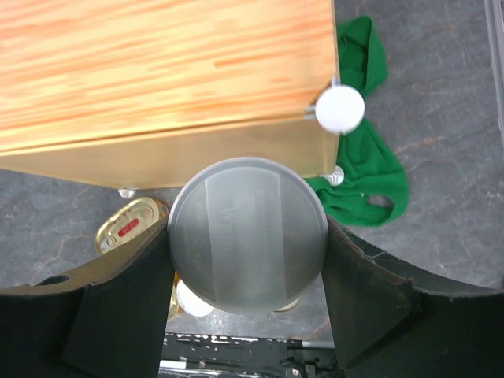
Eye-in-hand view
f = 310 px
If this photo were placed immediately to the right of another photo, would the round white knob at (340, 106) be closer to the join than to this photo's outer edge?
Answer:
no
Which side, right or left, should the arm veer to deliberately nudge the green cloth at (372, 167)?
Answer:
right
If one sentence says the round white knob is not left of centre and another says the round white knob is not right of centre, which sentence is correct, the first or the second?
Answer:
the first
